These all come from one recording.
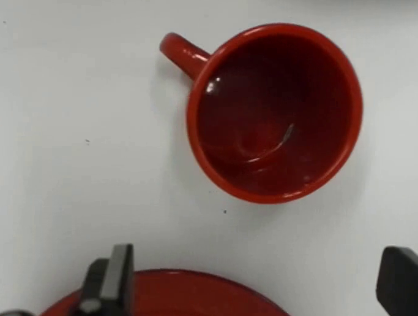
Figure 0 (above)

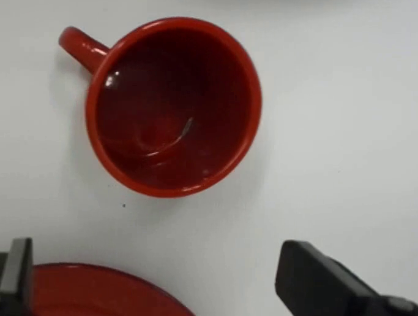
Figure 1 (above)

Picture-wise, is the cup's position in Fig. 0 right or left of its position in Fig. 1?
Right.

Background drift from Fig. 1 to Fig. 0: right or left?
Right.

